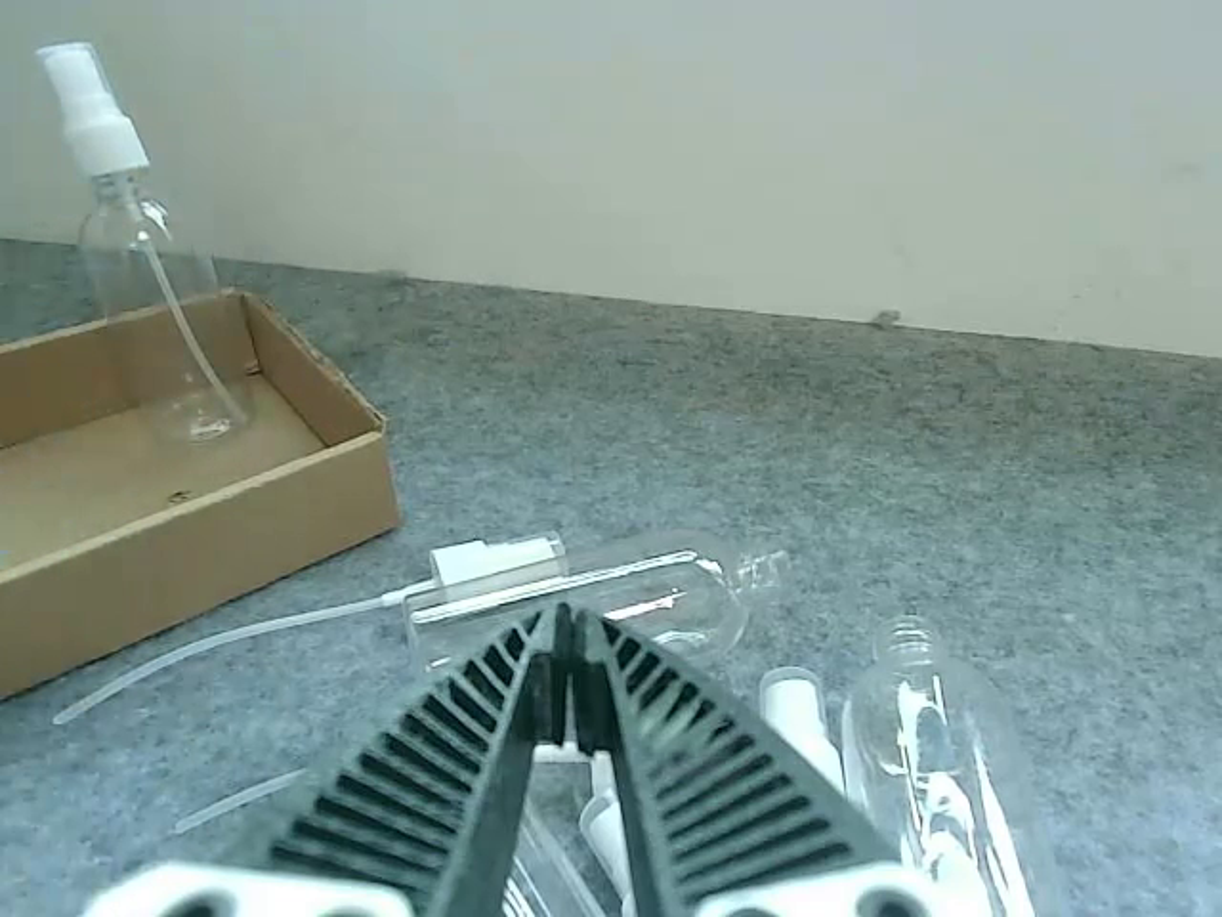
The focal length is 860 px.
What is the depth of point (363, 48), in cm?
42.4
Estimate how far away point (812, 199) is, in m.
0.41
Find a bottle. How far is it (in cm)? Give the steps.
Location: (180, 339)
Endpoints: (87, 44), (211, 438)
Apparent size = √((211 − 87)² + (438 − 44)²) = 413 px
True size ≈ 14.8 cm
Distance = focal length × true size ÷ apparent size = 860 × 14.8 ÷ 413 = 30.8 cm
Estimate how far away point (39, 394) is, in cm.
35.2
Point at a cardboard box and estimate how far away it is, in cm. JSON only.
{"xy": [134, 533], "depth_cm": 24.8}
